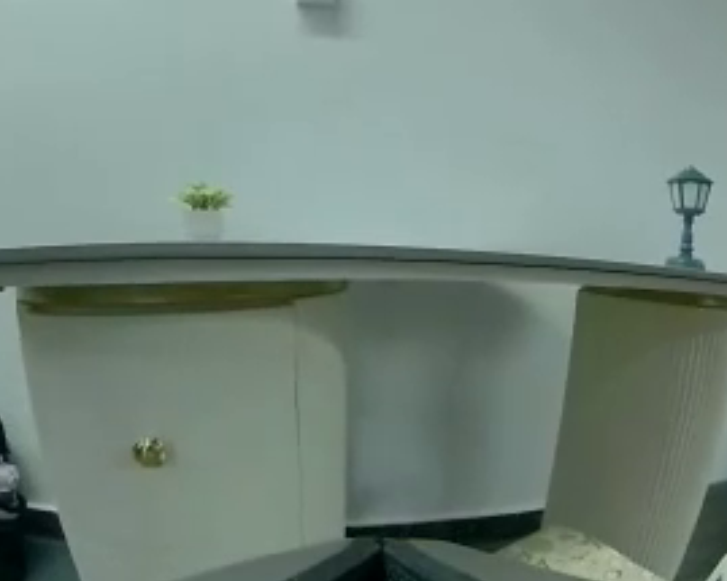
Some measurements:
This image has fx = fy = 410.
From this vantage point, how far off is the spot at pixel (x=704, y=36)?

roughly 90.3cm

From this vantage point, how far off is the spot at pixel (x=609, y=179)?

roughly 91.0cm

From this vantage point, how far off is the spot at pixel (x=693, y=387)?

roughly 46.6cm

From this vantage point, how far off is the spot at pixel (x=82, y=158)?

roughly 78.1cm

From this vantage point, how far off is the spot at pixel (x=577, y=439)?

roughly 61.0cm

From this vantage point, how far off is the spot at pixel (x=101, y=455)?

roughly 30.4cm

